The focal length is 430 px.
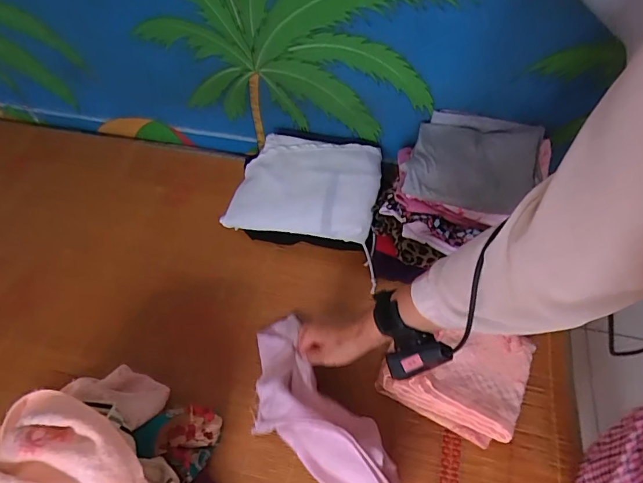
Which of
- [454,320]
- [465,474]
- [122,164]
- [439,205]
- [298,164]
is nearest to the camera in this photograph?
[454,320]

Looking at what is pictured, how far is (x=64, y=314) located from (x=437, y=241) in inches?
24.57

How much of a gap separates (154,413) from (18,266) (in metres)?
0.434

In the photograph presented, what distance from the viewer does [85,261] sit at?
2.575ft

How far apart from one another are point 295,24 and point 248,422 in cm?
58.0

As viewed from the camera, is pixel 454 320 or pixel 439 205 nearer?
pixel 454 320

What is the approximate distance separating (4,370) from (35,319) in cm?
8.8

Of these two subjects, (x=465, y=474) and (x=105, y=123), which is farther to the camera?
(x=105, y=123)

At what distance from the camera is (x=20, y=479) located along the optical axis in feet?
1.492

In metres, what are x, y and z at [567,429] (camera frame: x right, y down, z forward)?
(0.345, 0.264, 0.607)

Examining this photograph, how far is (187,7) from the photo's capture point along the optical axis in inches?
24.10

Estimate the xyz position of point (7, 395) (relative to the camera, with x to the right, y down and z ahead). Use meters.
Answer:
(-0.466, 0.229, 0.642)

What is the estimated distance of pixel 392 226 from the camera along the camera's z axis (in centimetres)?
69.4

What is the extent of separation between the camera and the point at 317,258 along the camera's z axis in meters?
0.778

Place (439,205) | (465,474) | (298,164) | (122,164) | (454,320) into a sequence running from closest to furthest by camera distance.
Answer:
1. (454,320)
2. (465,474)
3. (439,205)
4. (298,164)
5. (122,164)

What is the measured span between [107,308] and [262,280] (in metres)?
0.264

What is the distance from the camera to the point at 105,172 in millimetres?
888

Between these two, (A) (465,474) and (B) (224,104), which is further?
(B) (224,104)

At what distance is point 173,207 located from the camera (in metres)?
0.848

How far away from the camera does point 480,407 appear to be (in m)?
0.585

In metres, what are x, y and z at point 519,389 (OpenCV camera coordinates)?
(0.279, 0.209, 0.611)

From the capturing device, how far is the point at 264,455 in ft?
1.929

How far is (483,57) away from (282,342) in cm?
52.5
